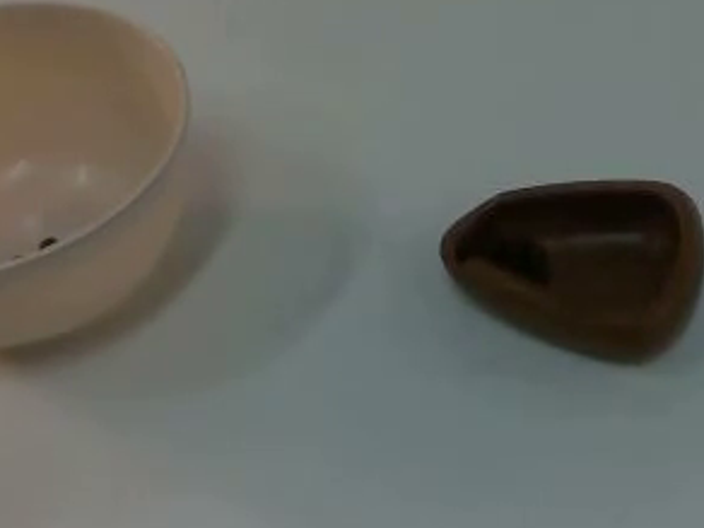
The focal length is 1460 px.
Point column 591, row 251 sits 53 centimetres from the camera.
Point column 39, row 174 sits 60 centimetres from the camera.
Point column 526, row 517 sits 46 centimetres from the camera.
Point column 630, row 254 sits 52 centimetres from the camera.
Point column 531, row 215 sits 53 centimetres from the camera.
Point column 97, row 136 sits 59 centimetres from the camera.
